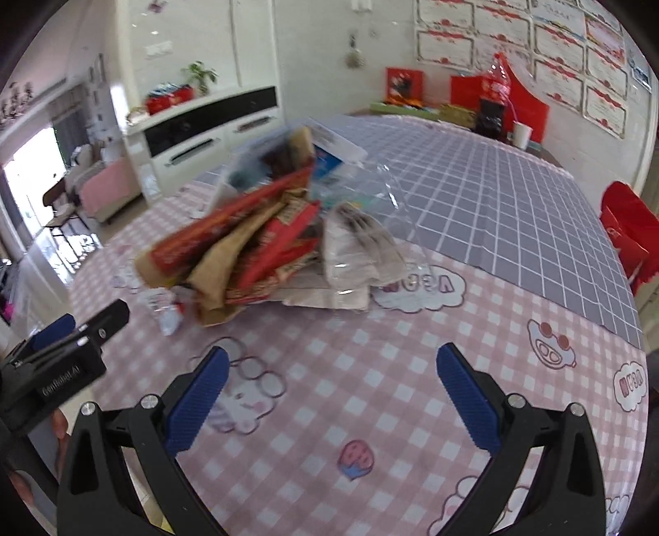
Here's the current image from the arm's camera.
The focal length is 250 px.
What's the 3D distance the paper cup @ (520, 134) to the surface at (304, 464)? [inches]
I'd say 39.3 inches.
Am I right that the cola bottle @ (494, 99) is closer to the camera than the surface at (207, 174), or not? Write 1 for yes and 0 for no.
0
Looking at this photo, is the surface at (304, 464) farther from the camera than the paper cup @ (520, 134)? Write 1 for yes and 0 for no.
0
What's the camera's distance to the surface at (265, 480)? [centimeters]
Around 11.3 centimeters.
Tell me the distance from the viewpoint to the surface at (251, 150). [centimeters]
Roughly 16.7 centimeters.
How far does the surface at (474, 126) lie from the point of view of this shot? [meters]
Depth: 0.664 meters.
